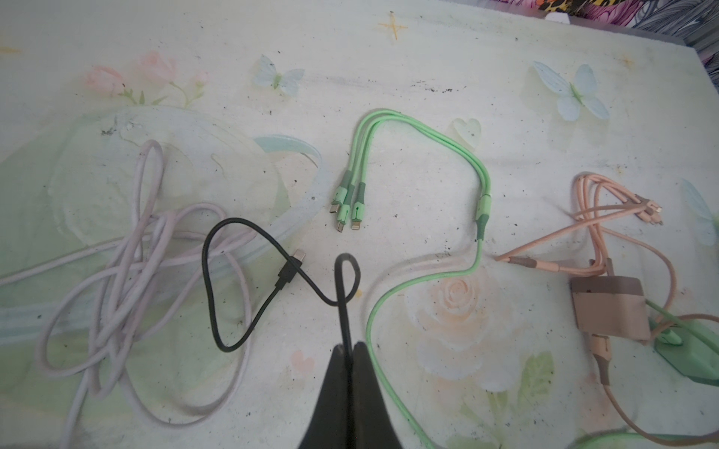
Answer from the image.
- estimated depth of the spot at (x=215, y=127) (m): 0.203
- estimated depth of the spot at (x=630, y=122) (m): 0.337
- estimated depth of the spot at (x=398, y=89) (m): 0.257
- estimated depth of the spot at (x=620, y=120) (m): 0.333
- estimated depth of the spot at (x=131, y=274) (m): 0.166
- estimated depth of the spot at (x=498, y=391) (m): 0.201
